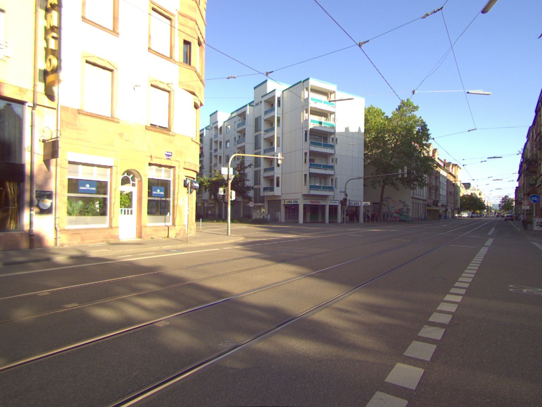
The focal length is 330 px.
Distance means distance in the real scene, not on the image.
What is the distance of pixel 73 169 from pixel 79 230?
2322mm

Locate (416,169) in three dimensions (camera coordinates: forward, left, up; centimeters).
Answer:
(5574, -2422, 548)

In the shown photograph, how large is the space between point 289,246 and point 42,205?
9.21 metres

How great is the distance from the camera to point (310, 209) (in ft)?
200

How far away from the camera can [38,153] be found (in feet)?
38.9

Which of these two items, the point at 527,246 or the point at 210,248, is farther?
the point at 527,246

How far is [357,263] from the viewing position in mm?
9319

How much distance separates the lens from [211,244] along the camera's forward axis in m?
13.8

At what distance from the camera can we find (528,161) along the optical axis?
48879 mm

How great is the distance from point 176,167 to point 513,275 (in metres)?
14.5

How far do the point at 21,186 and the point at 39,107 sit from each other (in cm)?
277

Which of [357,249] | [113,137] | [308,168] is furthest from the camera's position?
[308,168]

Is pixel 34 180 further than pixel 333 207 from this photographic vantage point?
No

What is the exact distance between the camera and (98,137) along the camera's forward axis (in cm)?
1371

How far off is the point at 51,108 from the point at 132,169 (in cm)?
401

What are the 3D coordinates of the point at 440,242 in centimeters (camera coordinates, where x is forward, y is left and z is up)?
(1593, -810, -177)

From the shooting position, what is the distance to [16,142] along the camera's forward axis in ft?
38.2

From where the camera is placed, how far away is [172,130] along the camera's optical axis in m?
16.8

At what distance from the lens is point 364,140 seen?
179 feet

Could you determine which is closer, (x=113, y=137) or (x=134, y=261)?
(x=134, y=261)

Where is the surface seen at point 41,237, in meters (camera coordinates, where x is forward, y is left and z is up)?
(11.99, 8.29, -1.19)

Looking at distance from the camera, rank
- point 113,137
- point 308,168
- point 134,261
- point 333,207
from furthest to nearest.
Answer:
point 333,207
point 308,168
point 113,137
point 134,261

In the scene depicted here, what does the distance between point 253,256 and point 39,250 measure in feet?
22.6
